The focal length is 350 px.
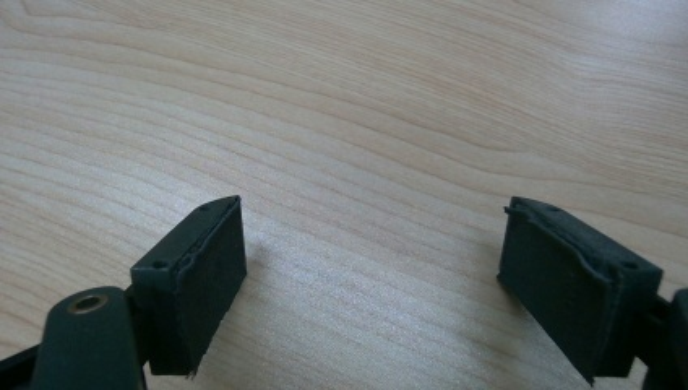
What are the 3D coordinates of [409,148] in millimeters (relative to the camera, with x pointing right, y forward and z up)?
(23, 124, 16)

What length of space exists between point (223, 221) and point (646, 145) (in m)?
0.144

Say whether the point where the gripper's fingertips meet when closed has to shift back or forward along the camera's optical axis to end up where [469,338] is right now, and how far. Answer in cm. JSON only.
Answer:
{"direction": "back", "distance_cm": 1.7}

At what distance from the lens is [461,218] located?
0.367 ft

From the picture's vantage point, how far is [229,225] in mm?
79

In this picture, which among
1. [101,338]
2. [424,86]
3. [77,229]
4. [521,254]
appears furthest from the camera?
[424,86]

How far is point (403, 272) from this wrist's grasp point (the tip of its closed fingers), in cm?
2.0

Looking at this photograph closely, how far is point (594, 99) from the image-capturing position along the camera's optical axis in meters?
0.135

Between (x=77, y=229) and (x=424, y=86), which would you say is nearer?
(x=77, y=229)

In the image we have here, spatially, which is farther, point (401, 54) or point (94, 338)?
point (401, 54)

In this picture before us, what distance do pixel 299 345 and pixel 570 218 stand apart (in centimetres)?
7.3

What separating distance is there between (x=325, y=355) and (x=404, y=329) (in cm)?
2.3

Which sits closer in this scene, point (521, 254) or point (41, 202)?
point (521, 254)

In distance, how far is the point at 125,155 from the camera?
0.123 m

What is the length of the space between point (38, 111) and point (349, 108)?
0.388 ft

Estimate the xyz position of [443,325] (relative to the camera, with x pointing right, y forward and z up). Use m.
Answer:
(0.028, 0.097, -0.036)

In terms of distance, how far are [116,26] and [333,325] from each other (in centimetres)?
16.0

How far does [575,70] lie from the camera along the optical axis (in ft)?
0.467

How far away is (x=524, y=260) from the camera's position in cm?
7.8

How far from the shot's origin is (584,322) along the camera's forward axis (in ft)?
0.207

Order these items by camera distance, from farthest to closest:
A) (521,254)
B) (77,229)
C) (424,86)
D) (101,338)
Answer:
(424,86), (77,229), (521,254), (101,338)

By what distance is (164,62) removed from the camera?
0.145 m

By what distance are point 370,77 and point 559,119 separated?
0.073 meters

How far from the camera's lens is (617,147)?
12.4 centimetres

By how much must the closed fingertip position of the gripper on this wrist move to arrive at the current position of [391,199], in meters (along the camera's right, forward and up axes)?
(0.007, 0.003, 0.005)

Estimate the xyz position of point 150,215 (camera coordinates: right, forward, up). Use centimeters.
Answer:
(-6.2, 11.2, -0.7)

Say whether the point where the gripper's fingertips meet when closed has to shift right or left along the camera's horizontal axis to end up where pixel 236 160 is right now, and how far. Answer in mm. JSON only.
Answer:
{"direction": "left", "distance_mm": 46}
